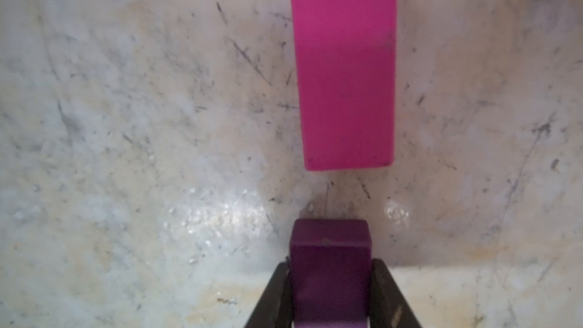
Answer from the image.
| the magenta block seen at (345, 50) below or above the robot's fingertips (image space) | above |
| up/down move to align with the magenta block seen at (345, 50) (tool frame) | up 7.9 cm |
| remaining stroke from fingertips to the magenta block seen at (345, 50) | 1.2 cm |
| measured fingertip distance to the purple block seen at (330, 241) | 2.0 cm |
